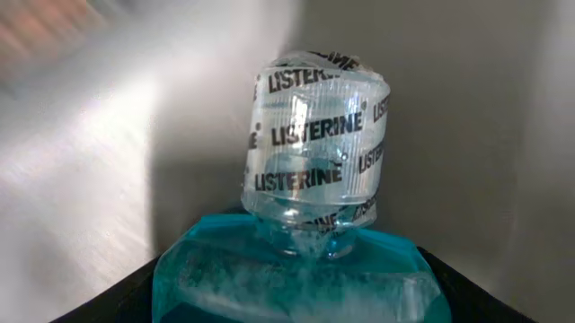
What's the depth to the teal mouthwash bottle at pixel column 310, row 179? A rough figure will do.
8 cm.

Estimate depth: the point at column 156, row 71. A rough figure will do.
10 cm.

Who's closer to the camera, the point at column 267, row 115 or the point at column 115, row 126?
The point at column 267, row 115.

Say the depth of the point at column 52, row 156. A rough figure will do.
10 cm.

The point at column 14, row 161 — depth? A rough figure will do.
10 cm.

